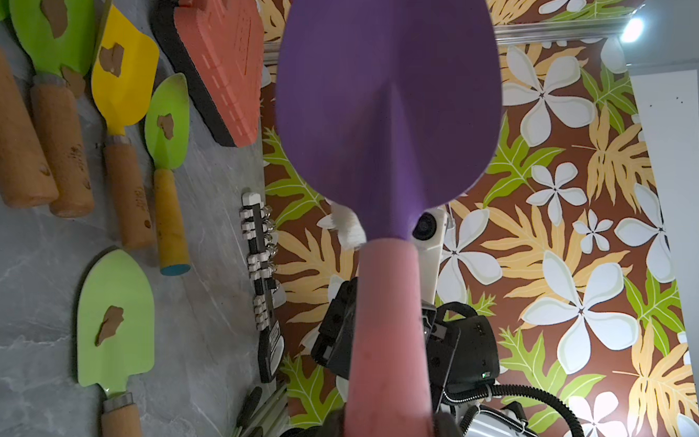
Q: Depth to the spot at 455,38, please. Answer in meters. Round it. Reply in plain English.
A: The distance from the camera to the spot at 455,38 is 0.11 meters.
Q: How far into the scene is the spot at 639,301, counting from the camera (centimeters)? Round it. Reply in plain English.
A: In camera coordinates, the spot at 639,301 has a depth of 75 centimeters.
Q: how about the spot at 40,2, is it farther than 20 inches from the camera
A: No.
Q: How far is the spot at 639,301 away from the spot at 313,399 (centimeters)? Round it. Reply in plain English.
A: A string stretched from the spot at 639,301 to the spot at 313,399 would measure 78 centimeters.
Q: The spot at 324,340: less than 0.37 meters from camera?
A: Yes.
